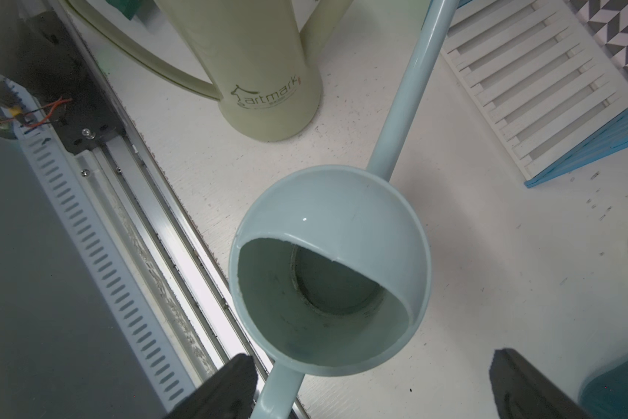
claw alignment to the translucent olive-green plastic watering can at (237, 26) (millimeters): 90 to the left, 123 up
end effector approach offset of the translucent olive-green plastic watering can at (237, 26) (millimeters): 169
